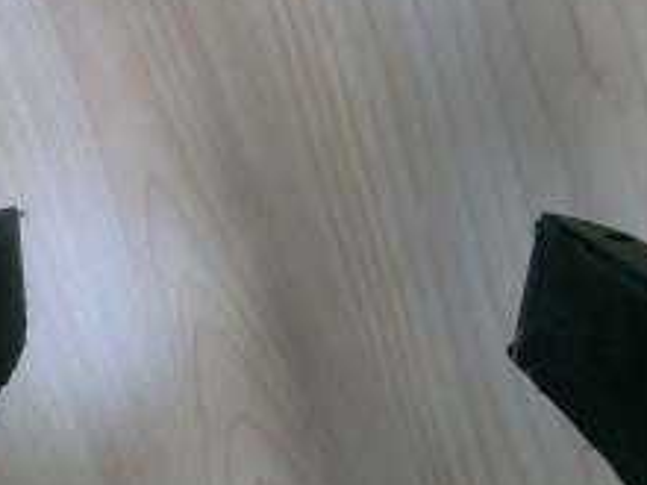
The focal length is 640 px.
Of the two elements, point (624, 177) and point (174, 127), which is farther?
point (624, 177)

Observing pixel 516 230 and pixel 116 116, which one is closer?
pixel 116 116

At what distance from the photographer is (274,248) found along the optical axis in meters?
0.187

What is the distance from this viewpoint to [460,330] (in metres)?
0.198

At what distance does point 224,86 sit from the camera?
0.587 feet

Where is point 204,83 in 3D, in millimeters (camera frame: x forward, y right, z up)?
(178, -34, 45)

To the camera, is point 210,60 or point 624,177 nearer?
point 210,60

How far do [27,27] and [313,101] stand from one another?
8.4 centimetres

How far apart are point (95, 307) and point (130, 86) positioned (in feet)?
0.215

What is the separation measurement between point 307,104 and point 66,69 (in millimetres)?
70

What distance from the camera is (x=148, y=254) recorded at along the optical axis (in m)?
0.182

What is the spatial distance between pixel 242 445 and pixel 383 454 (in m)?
0.042

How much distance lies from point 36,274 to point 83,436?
5.1 cm

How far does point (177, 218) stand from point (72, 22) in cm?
6.4

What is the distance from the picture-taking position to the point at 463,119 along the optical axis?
0.190 metres

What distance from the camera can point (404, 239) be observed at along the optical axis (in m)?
0.192

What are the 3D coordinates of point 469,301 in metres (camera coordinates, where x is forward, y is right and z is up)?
(0.197, 0.041, -0.017)

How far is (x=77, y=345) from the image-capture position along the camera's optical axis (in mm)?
182

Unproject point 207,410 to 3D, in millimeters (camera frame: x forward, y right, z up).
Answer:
(190, -35, -50)

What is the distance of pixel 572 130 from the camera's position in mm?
195

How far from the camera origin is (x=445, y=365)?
0.652 feet
